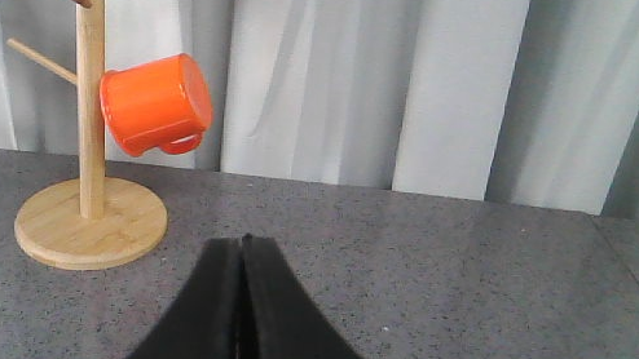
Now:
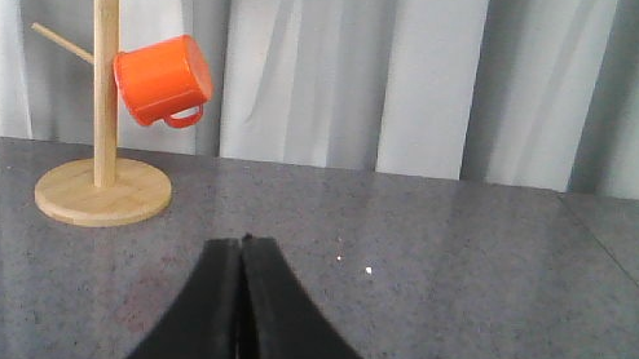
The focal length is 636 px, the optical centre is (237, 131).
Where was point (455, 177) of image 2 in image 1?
[480, 197]
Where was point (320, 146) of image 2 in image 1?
[332, 162]
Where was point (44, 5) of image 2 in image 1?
[26, 5]
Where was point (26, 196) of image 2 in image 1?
[5, 229]
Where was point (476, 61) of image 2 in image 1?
[510, 75]
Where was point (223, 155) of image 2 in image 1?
[225, 170]
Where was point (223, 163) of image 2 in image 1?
[225, 180]
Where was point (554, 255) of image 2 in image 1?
[592, 301]
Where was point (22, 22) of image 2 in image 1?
[1, 25]
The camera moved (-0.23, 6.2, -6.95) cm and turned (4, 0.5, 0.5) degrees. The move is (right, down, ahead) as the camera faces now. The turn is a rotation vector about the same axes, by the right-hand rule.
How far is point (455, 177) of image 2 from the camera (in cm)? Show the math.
Same point in image 1: (480, 197)
Lens distortion: small
Without the rotation = (480, 197) rotated by (-4, -0.5, -0.5) degrees = (477, 240)
Shift in y = 240 - 177 = 63 px
Pixels from centre = 240 - 131 = 109 px
Depth = (focal length × move down - pixels from centre × move ahead) / shift = (636 × 6.2 - 109 × (-6.95)) / 63 = (3943.2 - (-757.55)) / 63 = 4700.75 / 63 = 74.6 cm
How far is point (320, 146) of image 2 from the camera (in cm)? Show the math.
Same point in image 1: (332, 162)
Lens distortion: small
Without the rotation = (332, 162) rotated by (-4, -0.5, -0.5) degrees = (327, 206)
Shift in y = 206 - 146 = 60 px
Pixels from centre = 206 - 131 = 75 px
Depth = (focal length × move down - pixels from centre × move ahead) / shift = (636 × 6.2 - 75 × (-6.95)) / 60 = (3943.2 - (-521.25)) / 60 = 4464.45 / 60 = 74.4 cm
